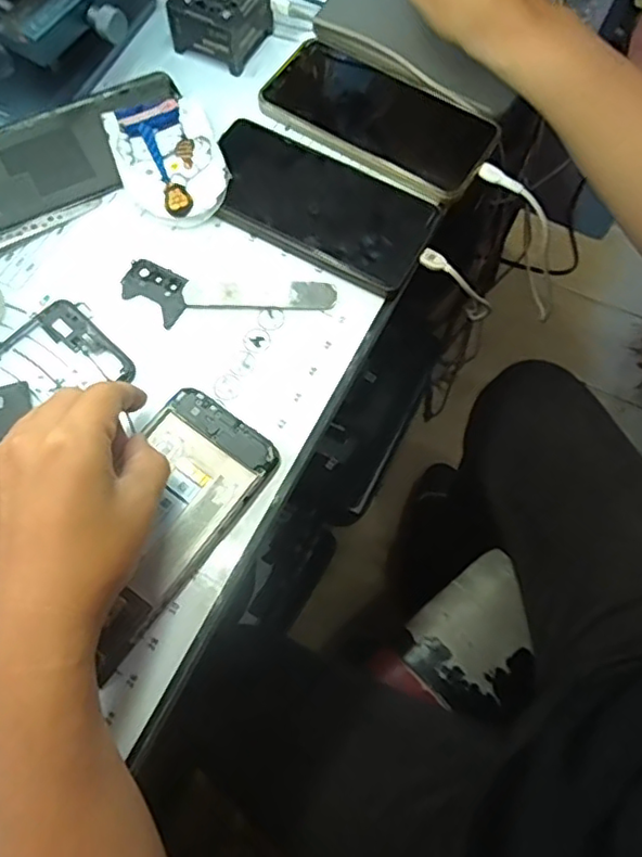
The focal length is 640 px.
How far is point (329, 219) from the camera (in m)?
0.415
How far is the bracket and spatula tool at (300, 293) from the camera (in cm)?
40.7
